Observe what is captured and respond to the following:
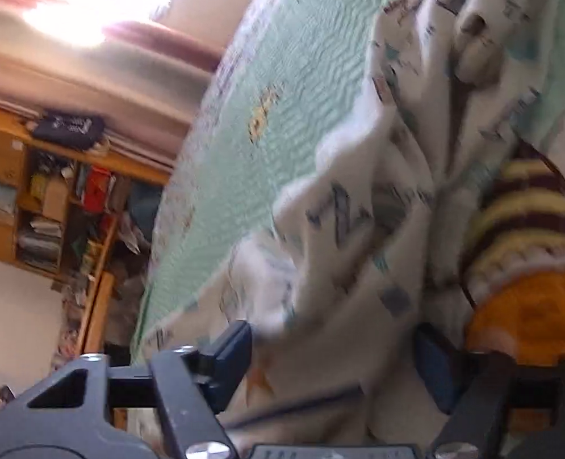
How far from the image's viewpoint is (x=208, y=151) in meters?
0.911

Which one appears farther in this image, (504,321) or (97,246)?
(97,246)

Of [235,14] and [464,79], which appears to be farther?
[235,14]

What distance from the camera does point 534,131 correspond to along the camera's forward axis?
0.107 m

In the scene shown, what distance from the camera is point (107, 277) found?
82.61 inches

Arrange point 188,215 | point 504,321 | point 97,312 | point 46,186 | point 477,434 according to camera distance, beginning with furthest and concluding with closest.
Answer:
point 46,186
point 97,312
point 188,215
point 504,321
point 477,434

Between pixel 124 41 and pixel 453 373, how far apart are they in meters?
2.505

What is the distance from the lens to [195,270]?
0.606 metres

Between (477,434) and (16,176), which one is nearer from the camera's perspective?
(477,434)

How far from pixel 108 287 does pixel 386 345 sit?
2166 millimetres

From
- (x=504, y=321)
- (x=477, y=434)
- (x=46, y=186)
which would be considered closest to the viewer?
(x=477, y=434)

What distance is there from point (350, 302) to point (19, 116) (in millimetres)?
2749

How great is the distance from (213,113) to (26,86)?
184.2 centimetres

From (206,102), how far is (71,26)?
4.405ft

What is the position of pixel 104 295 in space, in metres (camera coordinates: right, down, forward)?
(-0.913, 0.329, 2.008)

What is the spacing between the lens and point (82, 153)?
2.193 meters

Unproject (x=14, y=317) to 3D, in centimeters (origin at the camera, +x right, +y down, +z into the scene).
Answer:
(-167.2, 53.0, 220.0)

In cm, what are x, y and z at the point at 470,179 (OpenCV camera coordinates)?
(5.5, -1.5, 11.6)

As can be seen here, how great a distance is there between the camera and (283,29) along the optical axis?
0.601 m

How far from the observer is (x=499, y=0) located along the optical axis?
10.4 centimetres

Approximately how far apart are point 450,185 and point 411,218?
18 millimetres

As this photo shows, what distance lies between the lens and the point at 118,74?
221.5 centimetres

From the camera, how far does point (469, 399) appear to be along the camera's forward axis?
6.8 cm
